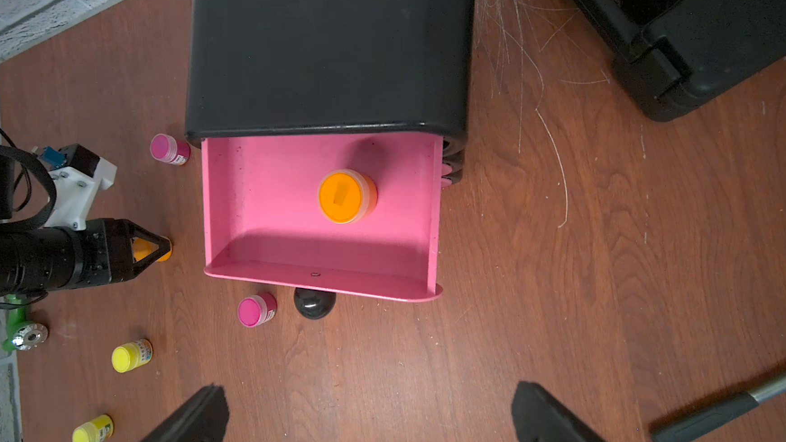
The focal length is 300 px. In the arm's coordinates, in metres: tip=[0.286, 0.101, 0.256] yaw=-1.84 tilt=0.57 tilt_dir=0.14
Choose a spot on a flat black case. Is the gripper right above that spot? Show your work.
Flat black case: pixel (704, 35)
Where the gripper would land: (430, 294)
Error right in the picture ≈ 0.204 m
Error up in the picture ≈ 0.194 m
Picture right, in the arm's axes = (cos(yaw), sin(yaw)) = (cos(-1.84), sin(-1.84)) = (-0.266, -0.964)
Picture up, in the arm's axes = (-sin(yaw), cos(yaw)) = (0.964, -0.266)
Move = error right × picture right + error up × picture up = 0.204 × (-0.266, -0.964) + 0.194 × (0.964, -0.266) = (0.133, -0.248) m
Target = tip + move = (0.286, 0.101) + (0.133, -0.248) = (0.419, -0.147) m
Distance to move = √(0.133² + (-0.248)²) = 0.281 m
Lined up (within 0.02 m)? 0.281 ≥ 0.02, so no
